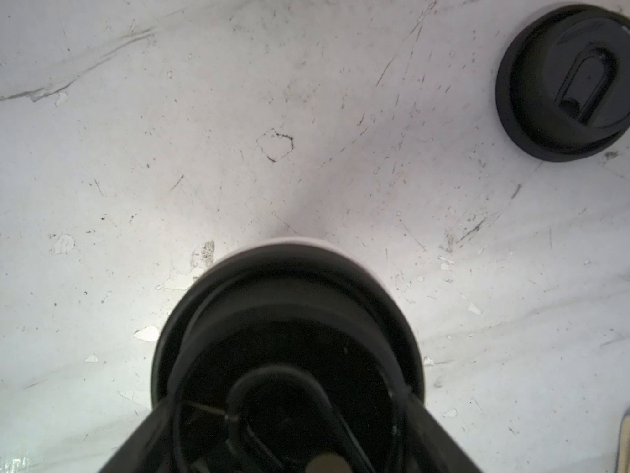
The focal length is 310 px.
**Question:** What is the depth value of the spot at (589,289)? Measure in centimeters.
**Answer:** 23.5cm

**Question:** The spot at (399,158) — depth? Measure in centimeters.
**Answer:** 21.6cm

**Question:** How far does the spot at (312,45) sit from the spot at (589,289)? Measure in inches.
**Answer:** 9.7in

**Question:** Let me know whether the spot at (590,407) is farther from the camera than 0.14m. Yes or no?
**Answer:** yes

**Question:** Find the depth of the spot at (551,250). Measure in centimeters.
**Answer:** 23.1cm

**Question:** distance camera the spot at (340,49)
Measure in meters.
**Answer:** 0.206m

